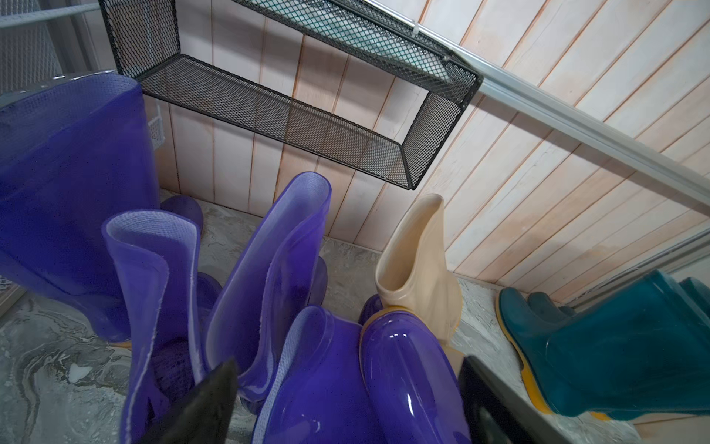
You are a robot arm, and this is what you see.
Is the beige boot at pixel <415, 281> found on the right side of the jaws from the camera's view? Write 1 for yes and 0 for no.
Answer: 1
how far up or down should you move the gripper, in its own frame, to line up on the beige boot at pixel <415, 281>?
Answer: 75 mm down
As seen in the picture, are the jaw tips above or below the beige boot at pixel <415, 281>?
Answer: below
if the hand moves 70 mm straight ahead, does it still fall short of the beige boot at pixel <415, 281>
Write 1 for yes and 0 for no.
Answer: 1
